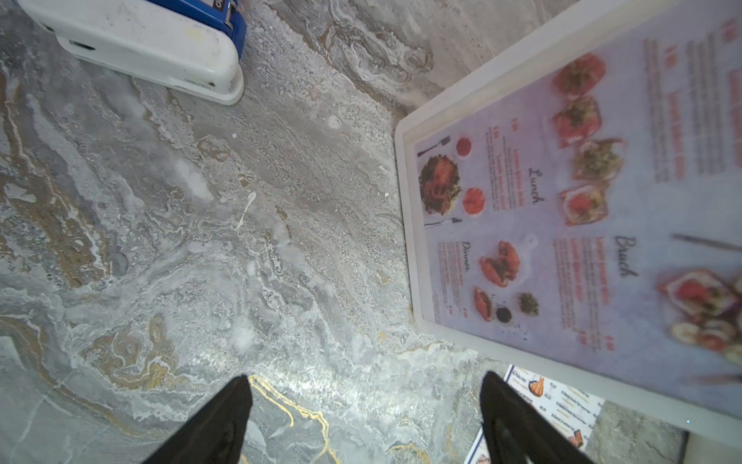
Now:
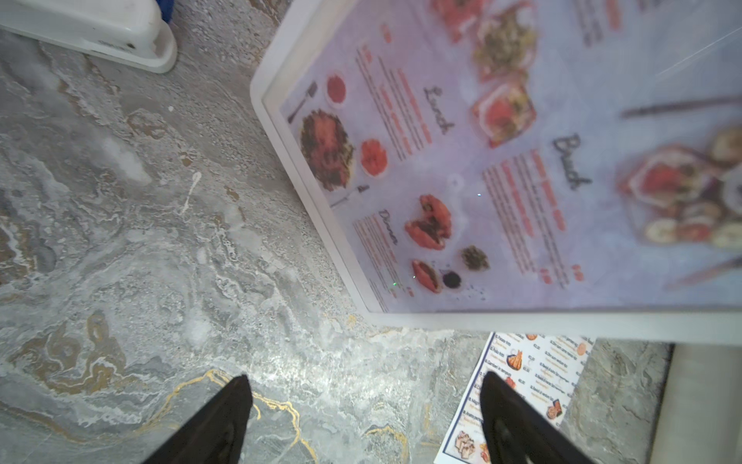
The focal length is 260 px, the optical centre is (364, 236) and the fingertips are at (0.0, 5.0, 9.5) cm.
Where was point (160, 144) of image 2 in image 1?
[223, 166]
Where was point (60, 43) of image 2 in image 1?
[149, 78]
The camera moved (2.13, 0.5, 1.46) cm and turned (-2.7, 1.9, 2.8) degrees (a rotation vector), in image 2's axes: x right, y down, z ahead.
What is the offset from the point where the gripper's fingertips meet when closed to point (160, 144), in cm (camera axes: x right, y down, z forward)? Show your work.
Match in image 1: (223, 166)
Lens distortion: small
Without the rotation = (223, 166) rotated by (2.7, -1.9, -2.8) degrees = (206, 159)
Disparity in x = 206 - 160 = 46 px
Pixels from centre = 206 - 364 = -158 px
Depth = (focal length · move right - pixels from centre · move ahead) / disparity = (260 · 2.13 - (-158) · 1.46) / 46 = (553.8 - (-230.68)) / 46 = 784.48 / 46 = 17.1 cm
Right of the camera ≈ -13.4 cm
Down from the camera ≈ -5.7 cm
From the fingertips = (right, down, depth) - fingertips = (-13.4, -5.7, 17.1) - (0.0, 5.0, 9.5) = (-13.4, -10.7, 7.6) cm
Between the fingers? no
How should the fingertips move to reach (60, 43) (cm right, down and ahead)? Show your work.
Match in image 1: (149, 78)
Lens distortion: small
Without the rotation = (149, 78) rotated by (2.7, -1.9, -2.8) degrees = (119, 67)
Disparity in x = 119 - 60 = 59 px
Pixels from centre = 119 - 364 = -245 px
Depth = (focal length · move right - pixels from centre · move ahead) / disparity = (260 · 2.13 - (-245) · 1.46) / 59 = (553.8 - (-357.7)) / 59 = 911.5 / 59 = 15.4 cm
Right of the camera ≈ -18.1 cm
Down from the camera ≈ -10.8 cm
From the fingertips = (right, down, depth) - fingertips = (-18.1, -10.8, 15.4) - (0.0, 5.0, 9.5) = (-18.1, -15.8, 5.9) cm
Between the fingers? no
